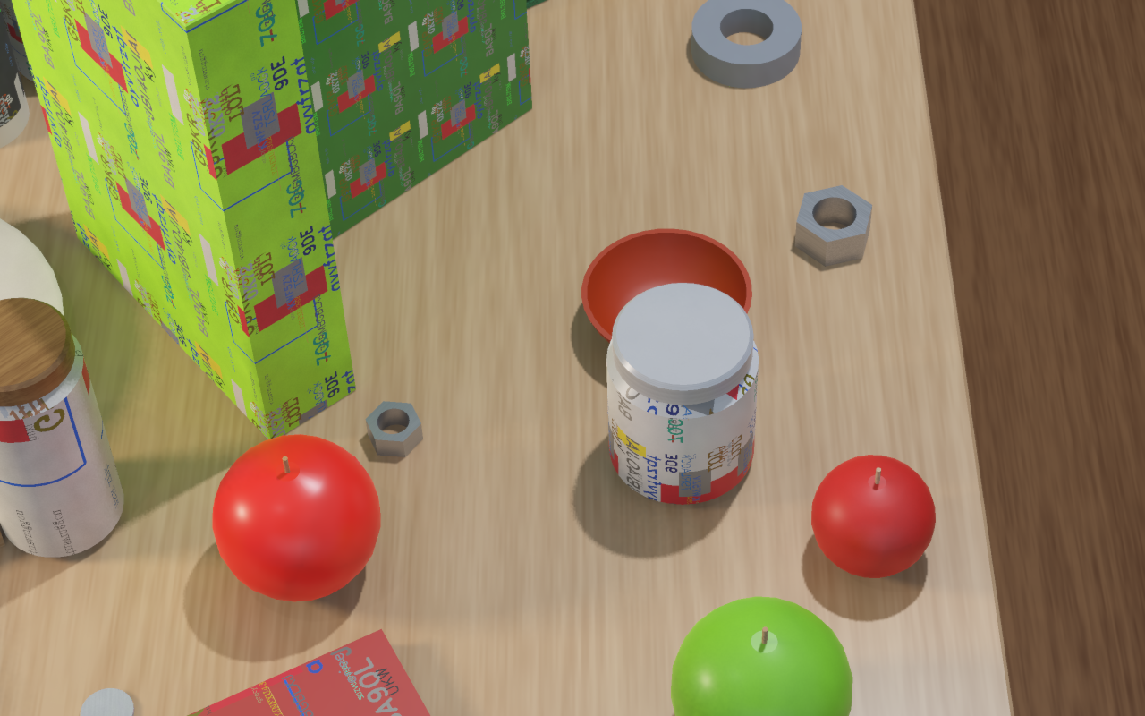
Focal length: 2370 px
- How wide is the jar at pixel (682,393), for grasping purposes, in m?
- About 0.07 m, judging by the image.
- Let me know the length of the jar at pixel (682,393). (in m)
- Maybe 0.11 m.
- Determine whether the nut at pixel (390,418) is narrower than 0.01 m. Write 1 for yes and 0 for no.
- 0
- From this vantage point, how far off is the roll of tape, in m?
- About 1.40 m.
